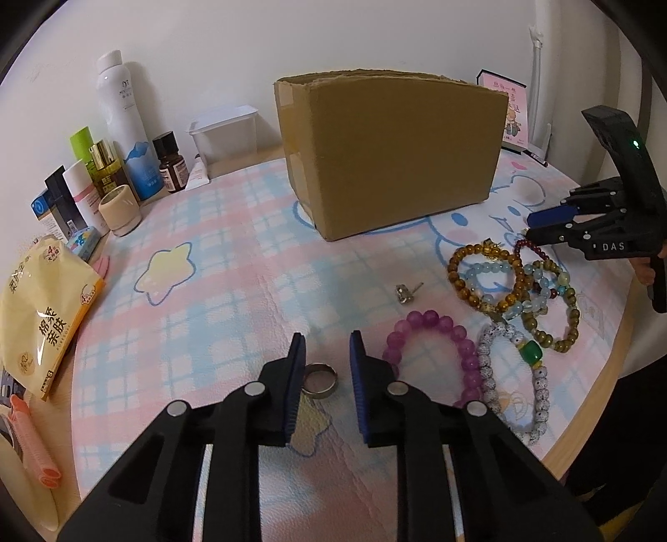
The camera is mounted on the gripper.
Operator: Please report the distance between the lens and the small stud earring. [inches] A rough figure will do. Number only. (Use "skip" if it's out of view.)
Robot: 6
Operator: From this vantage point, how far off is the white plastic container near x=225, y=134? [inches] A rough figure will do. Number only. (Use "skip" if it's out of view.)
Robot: 10
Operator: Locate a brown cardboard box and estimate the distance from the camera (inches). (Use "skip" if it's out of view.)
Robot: x=388, y=154, 6 inches
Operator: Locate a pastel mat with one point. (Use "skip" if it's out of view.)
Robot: x=209, y=292
